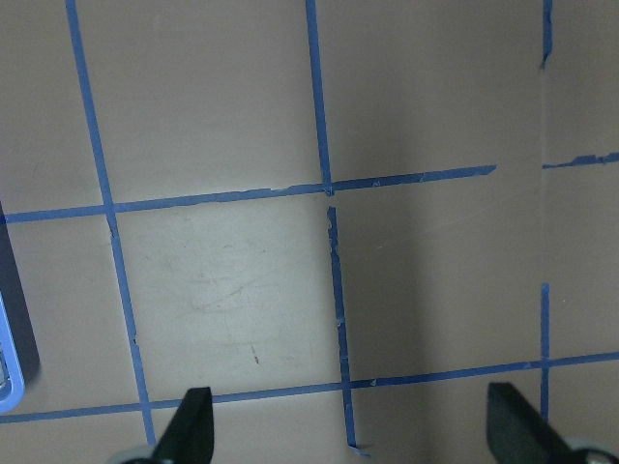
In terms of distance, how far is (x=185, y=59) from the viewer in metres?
0.46

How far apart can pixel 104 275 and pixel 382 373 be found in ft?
1.12

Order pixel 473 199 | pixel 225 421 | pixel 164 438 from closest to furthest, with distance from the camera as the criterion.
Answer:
1. pixel 164 438
2. pixel 473 199
3. pixel 225 421

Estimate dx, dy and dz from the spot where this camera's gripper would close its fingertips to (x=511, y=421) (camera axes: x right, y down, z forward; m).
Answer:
(0.044, -0.004, -0.033)

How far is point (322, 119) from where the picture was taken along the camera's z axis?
0.48 m

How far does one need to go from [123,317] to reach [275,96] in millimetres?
303

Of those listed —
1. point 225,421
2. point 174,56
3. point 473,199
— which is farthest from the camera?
point 225,421

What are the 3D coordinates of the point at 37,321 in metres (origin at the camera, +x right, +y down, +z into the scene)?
(-0.315, 0.100, 0.513)

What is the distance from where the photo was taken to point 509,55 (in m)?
0.47

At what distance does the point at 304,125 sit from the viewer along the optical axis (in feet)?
1.57

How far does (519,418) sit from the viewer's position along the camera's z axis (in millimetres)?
122

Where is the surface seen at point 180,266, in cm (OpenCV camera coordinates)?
(-14.8, 3.7, 50.5)

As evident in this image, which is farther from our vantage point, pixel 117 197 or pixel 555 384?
pixel 555 384

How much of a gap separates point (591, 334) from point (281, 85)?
46.3 centimetres

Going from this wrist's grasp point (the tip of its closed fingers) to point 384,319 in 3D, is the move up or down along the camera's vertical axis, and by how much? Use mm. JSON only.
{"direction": "down", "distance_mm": 43}

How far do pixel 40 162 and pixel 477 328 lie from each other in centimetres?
52.3

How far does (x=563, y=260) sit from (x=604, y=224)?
6.0 cm

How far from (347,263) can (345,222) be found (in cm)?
4.7

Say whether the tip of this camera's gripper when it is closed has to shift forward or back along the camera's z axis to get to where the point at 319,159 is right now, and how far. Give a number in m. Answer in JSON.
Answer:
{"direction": "forward", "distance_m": 0.326}

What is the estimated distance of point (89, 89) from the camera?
0.47m

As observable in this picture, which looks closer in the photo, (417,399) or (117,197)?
(117,197)

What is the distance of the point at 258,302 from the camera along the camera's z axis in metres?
0.52

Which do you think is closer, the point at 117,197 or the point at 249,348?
the point at 117,197

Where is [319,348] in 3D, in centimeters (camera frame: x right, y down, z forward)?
(0.9, 13.5, 52.9)

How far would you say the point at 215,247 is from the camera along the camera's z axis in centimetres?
50.2

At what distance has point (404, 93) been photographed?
0.47 m

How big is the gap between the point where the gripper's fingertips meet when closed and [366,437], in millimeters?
442
